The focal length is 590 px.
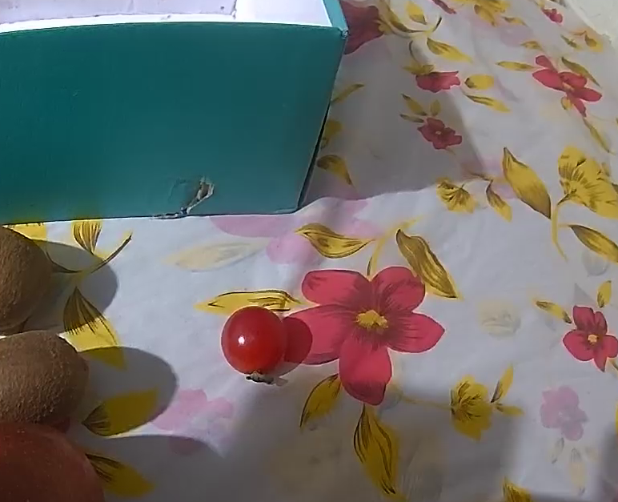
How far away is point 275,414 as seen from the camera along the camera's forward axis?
0.23 metres

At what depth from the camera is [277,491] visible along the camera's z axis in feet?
0.69

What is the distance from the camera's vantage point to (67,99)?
0.21 metres

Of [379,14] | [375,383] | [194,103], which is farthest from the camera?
[379,14]

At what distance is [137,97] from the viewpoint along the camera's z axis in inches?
8.65

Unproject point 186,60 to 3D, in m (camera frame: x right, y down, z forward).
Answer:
(-0.042, -0.072, 0.211)

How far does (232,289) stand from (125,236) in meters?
0.06

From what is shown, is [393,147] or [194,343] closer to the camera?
[194,343]

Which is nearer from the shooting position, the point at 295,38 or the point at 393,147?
the point at 295,38

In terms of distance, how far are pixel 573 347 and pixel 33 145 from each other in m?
0.28

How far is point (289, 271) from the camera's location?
277 mm

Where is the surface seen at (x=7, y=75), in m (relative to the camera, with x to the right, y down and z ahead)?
(-0.105, -0.069, 0.194)

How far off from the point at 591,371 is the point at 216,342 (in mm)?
198

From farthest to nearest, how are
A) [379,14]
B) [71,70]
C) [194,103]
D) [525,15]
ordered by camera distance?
[525,15] > [379,14] > [194,103] > [71,70]

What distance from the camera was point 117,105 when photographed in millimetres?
220

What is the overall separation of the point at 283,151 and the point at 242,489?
0.467ft

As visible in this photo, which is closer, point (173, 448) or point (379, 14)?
point (173, 448)

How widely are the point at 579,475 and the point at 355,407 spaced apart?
11.8 centimetres

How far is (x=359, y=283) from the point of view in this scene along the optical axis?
0.28m

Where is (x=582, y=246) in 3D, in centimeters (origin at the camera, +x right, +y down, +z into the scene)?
(17.3, -1.0, 35.0)

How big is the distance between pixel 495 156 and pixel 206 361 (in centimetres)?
24.4

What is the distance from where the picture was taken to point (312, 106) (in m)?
0.24

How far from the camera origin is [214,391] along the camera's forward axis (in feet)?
0.76
